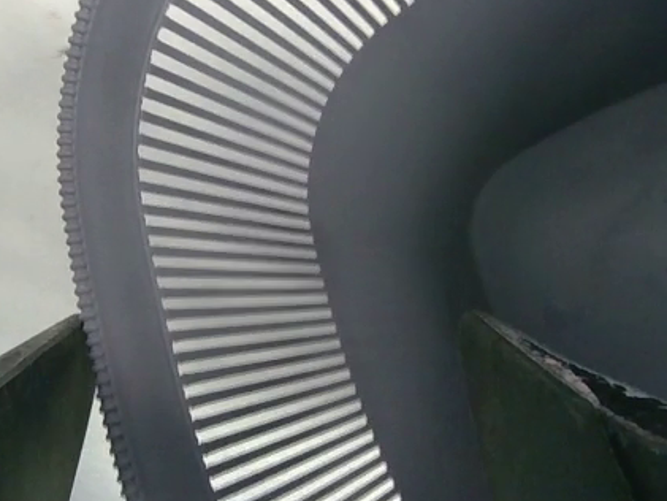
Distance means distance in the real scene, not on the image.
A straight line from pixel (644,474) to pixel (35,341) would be 11 centimeters long.
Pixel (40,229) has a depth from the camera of 27 centimeters.
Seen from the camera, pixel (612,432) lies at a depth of 8 centimeters.
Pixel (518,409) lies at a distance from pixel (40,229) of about 23 centimeters.
